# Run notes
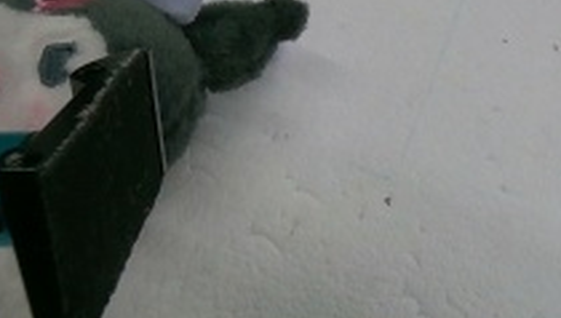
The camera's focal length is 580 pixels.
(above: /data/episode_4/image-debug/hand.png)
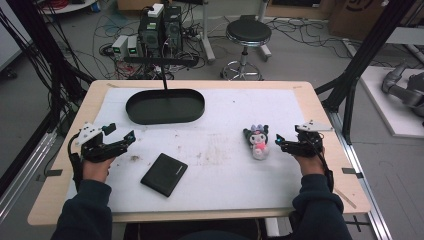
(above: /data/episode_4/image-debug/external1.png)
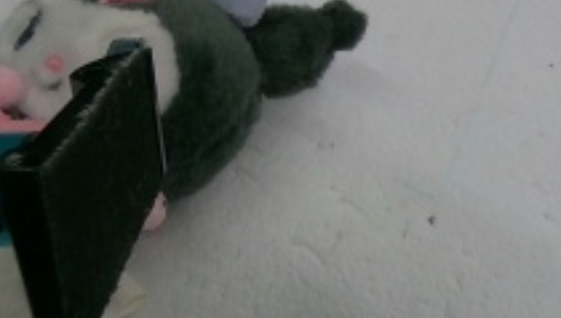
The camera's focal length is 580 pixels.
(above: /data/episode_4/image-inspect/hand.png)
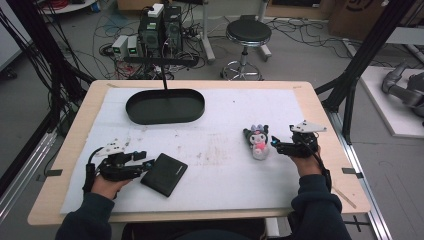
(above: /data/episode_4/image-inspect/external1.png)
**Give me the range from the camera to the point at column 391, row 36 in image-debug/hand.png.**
8.4 in.

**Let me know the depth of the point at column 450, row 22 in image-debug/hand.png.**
8.6 in.

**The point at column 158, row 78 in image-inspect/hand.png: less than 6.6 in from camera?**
Yes.

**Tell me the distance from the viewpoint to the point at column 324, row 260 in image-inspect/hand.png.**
6.5 in.

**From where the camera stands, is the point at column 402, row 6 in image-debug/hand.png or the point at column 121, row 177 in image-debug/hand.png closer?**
The point at column 121, row 177 in image-debug/hand.png.

